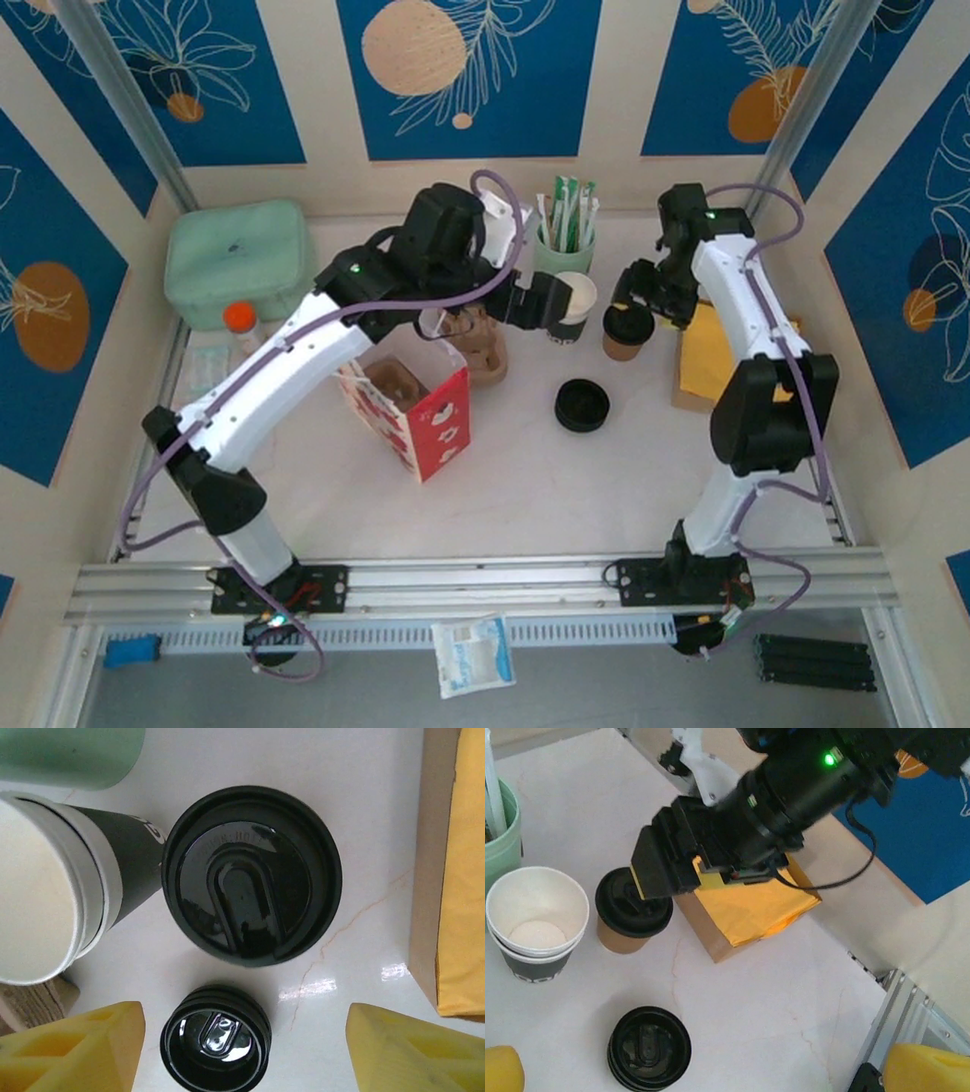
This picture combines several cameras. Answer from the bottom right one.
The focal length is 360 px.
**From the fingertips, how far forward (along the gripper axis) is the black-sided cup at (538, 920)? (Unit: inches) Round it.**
That'd be 11 in.

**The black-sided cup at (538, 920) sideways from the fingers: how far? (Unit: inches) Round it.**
7 in left to line up with the black-sided cup at (538, 920).

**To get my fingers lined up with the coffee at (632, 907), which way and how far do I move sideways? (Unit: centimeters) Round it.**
Something like 7 cm left.

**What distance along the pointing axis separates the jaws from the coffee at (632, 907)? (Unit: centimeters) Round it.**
Around 30 cm forward.

